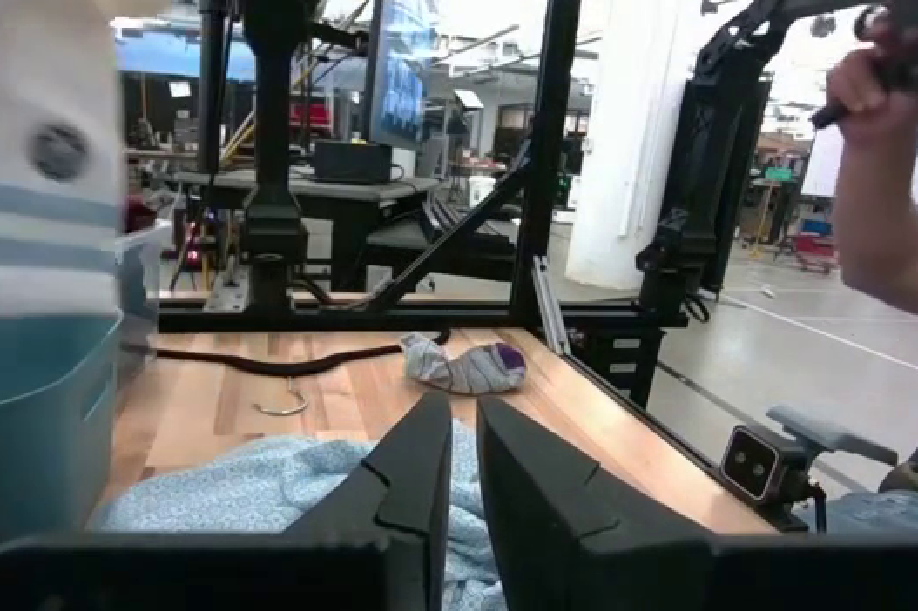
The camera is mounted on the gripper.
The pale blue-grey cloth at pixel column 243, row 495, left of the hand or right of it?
Left
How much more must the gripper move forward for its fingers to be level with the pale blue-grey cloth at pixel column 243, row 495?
166 millimetres
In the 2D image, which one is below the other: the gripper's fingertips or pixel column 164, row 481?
Pixel column 164, row 481
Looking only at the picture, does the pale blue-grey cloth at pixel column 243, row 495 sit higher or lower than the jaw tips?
Lower
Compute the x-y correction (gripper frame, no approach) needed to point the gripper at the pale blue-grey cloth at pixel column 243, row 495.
Left by 106 millimetres, down by 147 millimetres
